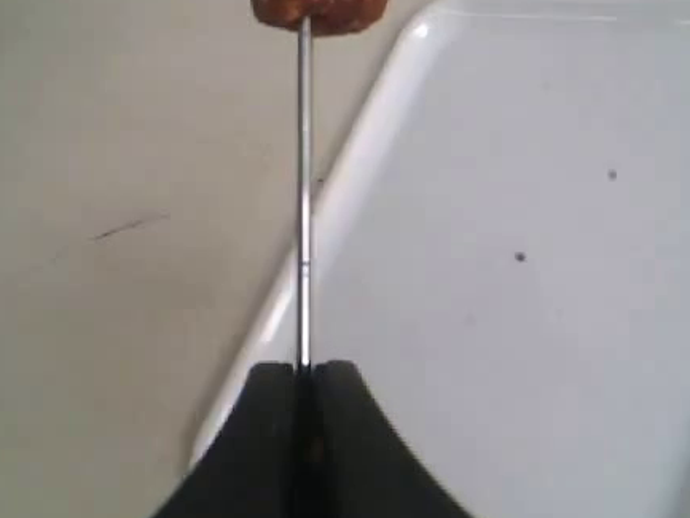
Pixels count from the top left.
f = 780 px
- Roughly how far is the point at (662, 128) from the point at (93, 456) in the actual scene? I need it in meters.
= 0.293
- What distance is the point at (533, 219) from the camera at? I need it in meters.
= 0.298
- Can you tell me whether the point at (271, 427) or the point at (413, 58) is closer to the camera?
= point at (271, 427)
- Is the point at (423, 51) or the point at (662, 196) the nearer one?
= point at (662, 196)
- Say whether the point at (662, 128) sits closer to the lens than the point at (93, 456) does. Yes or no?
= Yes.
